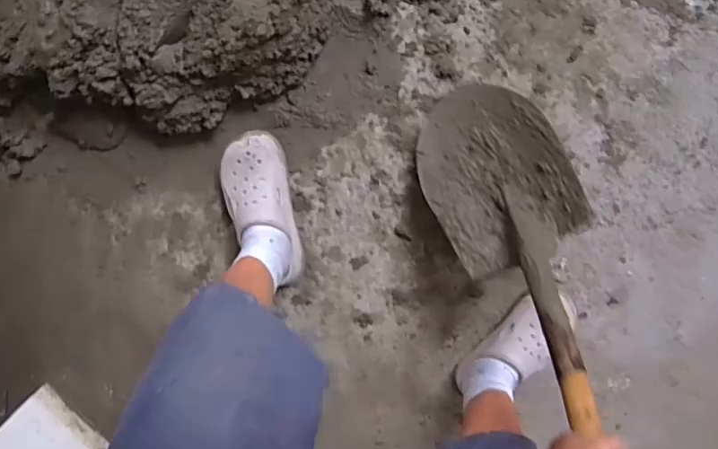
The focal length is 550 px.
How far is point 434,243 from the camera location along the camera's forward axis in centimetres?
90.2

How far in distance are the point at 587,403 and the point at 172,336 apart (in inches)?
17.80

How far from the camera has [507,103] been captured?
77.7cm

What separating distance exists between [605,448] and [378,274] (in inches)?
20.94

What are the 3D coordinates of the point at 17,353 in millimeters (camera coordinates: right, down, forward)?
(-949, 317, 1290)

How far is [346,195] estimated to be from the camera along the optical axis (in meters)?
0.911

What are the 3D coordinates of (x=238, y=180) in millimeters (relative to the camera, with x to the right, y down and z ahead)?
(-191, -74, 874)

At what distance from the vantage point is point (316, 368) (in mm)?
677

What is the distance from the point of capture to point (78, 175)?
101.4cm

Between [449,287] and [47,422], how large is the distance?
1.006 metres

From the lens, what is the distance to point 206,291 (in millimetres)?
670

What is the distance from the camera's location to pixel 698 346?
86.7cm

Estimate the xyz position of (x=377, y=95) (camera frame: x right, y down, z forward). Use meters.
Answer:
(0.030, -0.204, 0.849)

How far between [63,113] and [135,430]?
2.404 feet

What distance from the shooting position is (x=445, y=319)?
0.953 meters

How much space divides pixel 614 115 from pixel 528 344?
0.395m

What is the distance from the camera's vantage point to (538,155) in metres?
0.754
